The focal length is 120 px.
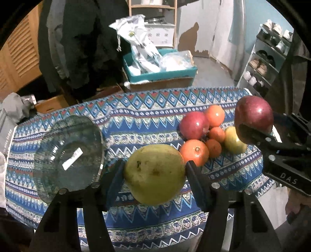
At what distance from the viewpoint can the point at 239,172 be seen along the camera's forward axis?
0.235 meters

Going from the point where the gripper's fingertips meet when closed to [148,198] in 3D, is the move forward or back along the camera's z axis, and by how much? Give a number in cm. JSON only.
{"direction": "back", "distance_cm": 4.0}

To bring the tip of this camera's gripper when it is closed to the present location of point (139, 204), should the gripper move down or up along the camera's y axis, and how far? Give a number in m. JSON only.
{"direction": "down", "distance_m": 0.104}

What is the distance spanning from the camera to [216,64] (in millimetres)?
1440

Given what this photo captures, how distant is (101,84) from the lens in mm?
774

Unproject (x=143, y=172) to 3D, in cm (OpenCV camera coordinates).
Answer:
(-0.9, 3.4, 9.2)

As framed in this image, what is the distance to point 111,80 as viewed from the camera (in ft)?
2.467

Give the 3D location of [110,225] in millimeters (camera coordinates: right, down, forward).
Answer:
(-86, 184, 164)

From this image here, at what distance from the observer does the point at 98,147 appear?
26.5 centimetres

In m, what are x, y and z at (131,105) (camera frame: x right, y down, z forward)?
(-0.065, -0.073, 0.331)

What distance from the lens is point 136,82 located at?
1.615ft

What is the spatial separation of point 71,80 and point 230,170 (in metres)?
0.716

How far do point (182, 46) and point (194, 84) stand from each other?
0.809 m

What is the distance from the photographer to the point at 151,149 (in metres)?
0.105

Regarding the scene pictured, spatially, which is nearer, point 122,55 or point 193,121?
point 193,121

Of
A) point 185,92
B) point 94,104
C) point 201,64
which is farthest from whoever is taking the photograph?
point 201,64

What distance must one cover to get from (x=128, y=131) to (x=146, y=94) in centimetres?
14.3

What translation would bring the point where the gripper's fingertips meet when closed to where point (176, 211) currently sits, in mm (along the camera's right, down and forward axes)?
(42, 123, 59)

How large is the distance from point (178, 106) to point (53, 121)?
425 millimetres

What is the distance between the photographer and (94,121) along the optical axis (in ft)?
1.017

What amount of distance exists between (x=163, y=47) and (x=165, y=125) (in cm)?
64.4

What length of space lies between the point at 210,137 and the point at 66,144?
390 mm

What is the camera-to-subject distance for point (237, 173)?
0.235 metres

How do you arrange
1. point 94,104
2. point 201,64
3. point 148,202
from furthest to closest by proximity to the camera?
1. point 201,64
2. point 94,104
3. point 148,202

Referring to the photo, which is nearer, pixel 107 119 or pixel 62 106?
pixel 107 119

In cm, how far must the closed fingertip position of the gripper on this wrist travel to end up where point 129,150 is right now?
13.1

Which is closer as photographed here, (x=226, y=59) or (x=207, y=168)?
(x=207, y=168)
